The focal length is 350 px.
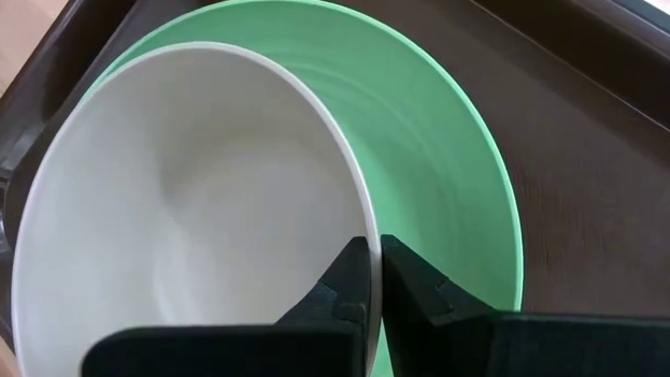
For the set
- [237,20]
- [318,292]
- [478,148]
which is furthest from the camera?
[237,20]

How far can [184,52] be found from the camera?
130 millimetres

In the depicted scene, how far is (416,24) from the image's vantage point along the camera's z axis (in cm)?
18.9

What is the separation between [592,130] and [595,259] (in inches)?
2.41

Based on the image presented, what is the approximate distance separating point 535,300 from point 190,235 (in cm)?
17.7

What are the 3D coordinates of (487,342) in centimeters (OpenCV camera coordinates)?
(1.7, 1.7, 3.9)

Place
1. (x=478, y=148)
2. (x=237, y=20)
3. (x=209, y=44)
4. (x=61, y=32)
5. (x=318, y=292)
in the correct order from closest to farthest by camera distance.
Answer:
(x=318, y=292) → (x=209, y=44) → (x=478, y=148) → (x=237, y=20) → (x=61, y=32)

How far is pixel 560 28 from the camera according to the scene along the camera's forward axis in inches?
6.46

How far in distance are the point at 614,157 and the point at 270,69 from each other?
0.16m

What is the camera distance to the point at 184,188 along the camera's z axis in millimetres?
184

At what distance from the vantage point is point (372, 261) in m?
0.09

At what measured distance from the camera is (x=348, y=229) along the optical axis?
0.459 feet

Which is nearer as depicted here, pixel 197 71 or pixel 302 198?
pixel 197 71

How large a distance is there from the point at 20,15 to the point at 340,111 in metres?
0.27

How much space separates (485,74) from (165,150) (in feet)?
0.55

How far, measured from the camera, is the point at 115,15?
0.23 meters

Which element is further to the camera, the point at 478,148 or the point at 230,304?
the point at 230,304

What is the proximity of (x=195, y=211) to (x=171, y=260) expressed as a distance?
30 millimetres

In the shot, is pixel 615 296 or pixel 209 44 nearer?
pixel 209 44

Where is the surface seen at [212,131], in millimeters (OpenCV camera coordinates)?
(-58, -27, 166)

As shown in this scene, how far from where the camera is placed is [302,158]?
0.15 m

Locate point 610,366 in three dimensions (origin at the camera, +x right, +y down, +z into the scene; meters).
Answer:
(0.028, 0.018, 0.035)

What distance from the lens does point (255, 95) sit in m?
0.14
